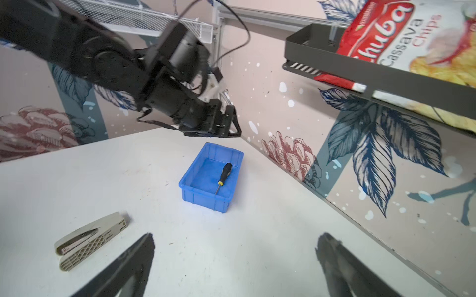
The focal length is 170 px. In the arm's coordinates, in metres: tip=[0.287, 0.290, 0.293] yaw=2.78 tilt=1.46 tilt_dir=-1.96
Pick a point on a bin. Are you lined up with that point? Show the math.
Bin: pixel (203, 200)
Going straight down, the gripper lands: below the image
Offset right in the image ≈ -0.033 m
Offset up in the image ≈ 0.228 m
Image right, in the arm's axes = (cos(yaw), sin(yaw)) = (cos(2.78), sin(2.78)) = (-0.935, 0.354)
Image up, in the arm's axes = (-sin(yaw), cos(yaw)) = (-0.354, -0.935)
Move = offset right × image right + offset up × image up = -0.033 × (-0.935, 0.354) + 0.228 × (-0.354, -0.935) = (-0.050, -0.225) m
New position = tip + move = (0.287, 0.290) + (-0.050, -0.225) = (0.237, 0.065) m
Length of the move = √((-0.050)² + (-0.225)²) = 0.230 m
Lined up (within 0.02 m)? 0.230 ≥ 0.02, so no
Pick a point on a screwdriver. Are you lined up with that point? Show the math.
Screwdriver: pixel (224, 175)
Going straight down, the gripper lands: below the image
Offset right in the image ≈ 0.014 m
Offset up in the image ≈ 0.328 m
Image right, in the arm's axes = (cos(yaw), sin(yaw)) = (cos(2.78), sin(2.78)) = (-0.935, 0.354)
Image up, in the arm's axes = (-sin(yaw), cos(yaw)) = (-0.354, -0.935)
Move = offset right × image right + offset up × image up = 0.014 × (-0.935, 0.354) + 0.328 × (-0.354, -0.935) = (-0.129, -0.302) m
New position = tip + move = (0.287, 0.290) + (-0.129, -0.302) = (0.158, -0.012) m
Length of the move = √((-0.129)² + (-0.302)²) = 0.328 m
Lined up (within 0.02 m)? 0.328 ≥ 0.02, so no
